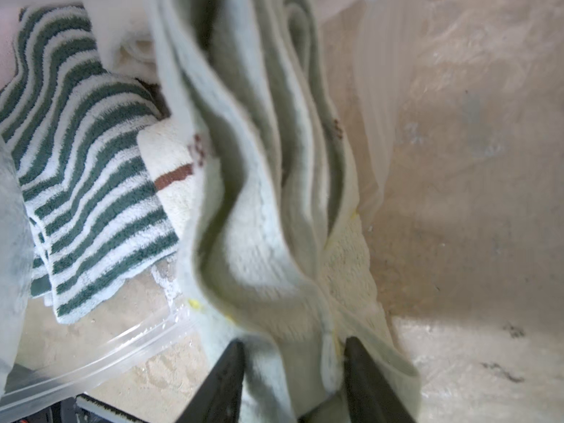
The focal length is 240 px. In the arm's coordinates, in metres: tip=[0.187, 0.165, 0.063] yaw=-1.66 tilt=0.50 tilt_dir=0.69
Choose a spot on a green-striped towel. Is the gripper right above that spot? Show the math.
Green-striped towel: at (90, 184)
Going straight down, the gripper lands at: (294, 351)
Error right in the picture ≈ -0.142 m
Error up in the picture ≈ 0.059 m
Picture right, in the arm's axes = (cos(yaw), sin(yaw)) = (cos(-1.66), sin(-1.66)) = (-0.089, -0.996)
Picture up, in the arm's axes = (-sin(yaw), cos(yaw)) = (0.996, -0.089)
Move = error right · picture right + error up · picture up = -0.142 · (-0.089, -0.996) + 0.059 · (0.996, -0.089) = (0.071, 0.136) m
New position = tip + move = (0.187, 0.165) + (0.071, 0.136) = (0.258, 0.301) m
Distance to move = √(0.071² + 0.136²) = 0.153 m
Lined up (within 0.02 m)? 0.153 ≥ 0.02, so no
